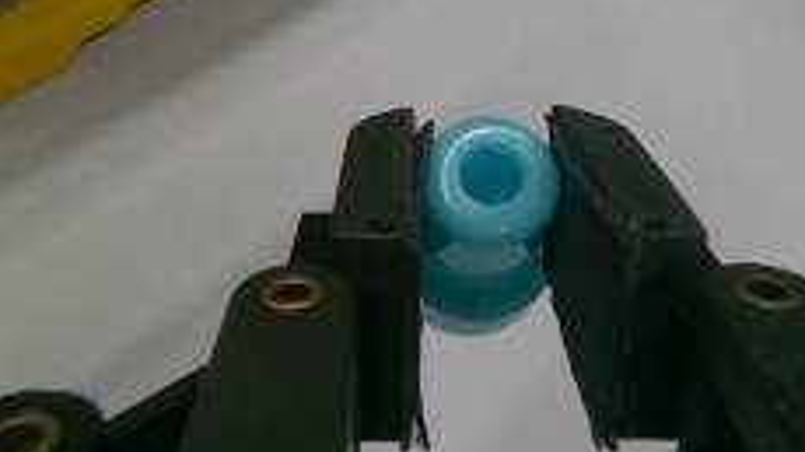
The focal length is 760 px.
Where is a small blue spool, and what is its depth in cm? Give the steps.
Location: (491, 183)
Edge pixels: (491, 117), (491, 331)
Size in pixels = 331 - 117 = 214 px
True size ≈ 2.8 cm
Depth = focal length * true size / size in pixels = 760 * 2.8 / 214 = 9.9 cm
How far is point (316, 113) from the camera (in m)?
0.287
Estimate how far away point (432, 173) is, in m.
0.095
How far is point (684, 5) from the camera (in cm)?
33.7
